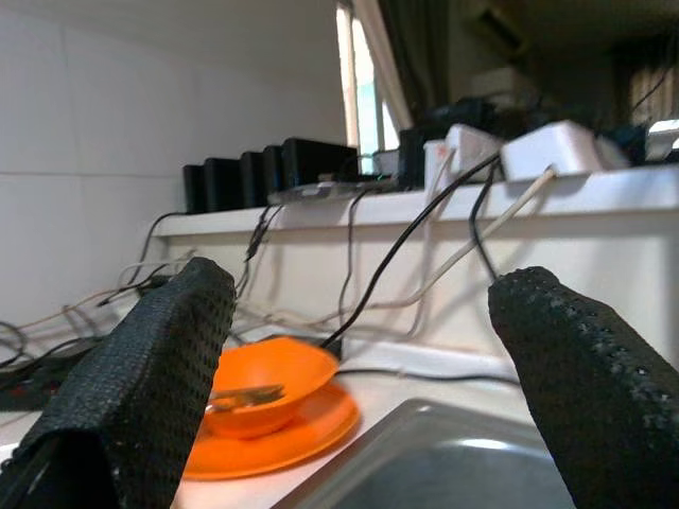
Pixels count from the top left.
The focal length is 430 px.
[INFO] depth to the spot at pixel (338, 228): 0.615m
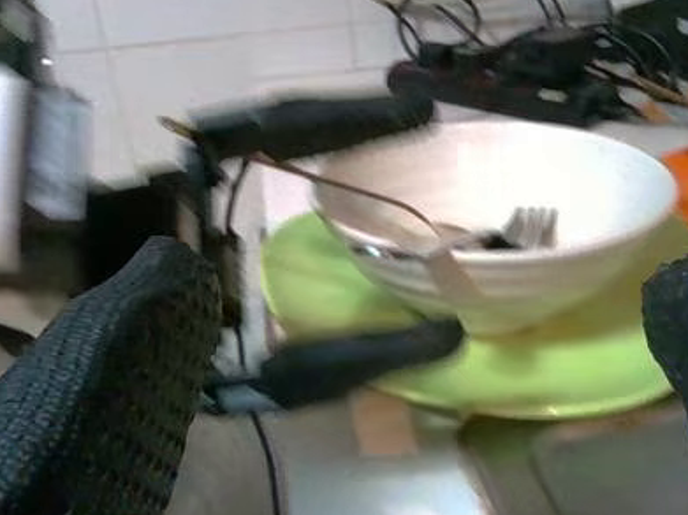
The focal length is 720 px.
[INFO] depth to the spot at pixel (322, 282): 0.350m
